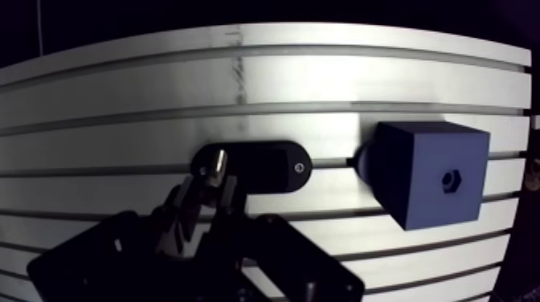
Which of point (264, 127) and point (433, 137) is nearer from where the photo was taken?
point (433, 137)

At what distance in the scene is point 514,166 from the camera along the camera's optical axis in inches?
10.78

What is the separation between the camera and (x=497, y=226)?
0.956 ft

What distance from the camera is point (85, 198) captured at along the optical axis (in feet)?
0.908

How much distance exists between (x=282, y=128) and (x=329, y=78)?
0.194 feet

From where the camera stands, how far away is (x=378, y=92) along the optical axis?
25.5 cm

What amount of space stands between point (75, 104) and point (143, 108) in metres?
0.077

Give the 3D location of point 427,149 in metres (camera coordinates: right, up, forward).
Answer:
(0.113, 0.007, 0.196)

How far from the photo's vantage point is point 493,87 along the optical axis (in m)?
0.252

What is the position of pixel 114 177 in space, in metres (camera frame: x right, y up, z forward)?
(-0.147, -0.017, 0.272)

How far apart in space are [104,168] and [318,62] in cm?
22.6

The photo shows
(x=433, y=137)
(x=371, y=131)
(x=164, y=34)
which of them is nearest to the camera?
(x=433, y=137)

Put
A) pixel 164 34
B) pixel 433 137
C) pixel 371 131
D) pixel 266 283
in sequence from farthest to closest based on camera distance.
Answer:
pixel 266 283 > pixel 371 131 > pixel 164 34 > pixel 433 137

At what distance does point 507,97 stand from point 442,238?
6.83 inches

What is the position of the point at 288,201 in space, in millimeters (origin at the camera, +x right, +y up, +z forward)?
(20, -38, 278)

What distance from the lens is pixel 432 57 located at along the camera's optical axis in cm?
25.4

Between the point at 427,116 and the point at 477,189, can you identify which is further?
the point at 427,116

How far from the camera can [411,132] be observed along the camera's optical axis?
199 millimetres

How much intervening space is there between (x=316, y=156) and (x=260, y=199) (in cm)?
6.3

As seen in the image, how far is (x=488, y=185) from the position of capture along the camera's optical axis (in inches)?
10.96

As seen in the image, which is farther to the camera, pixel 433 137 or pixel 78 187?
pixel 78 187

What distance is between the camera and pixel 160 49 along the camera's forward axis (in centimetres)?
24.4

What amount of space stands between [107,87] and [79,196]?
0.388ft
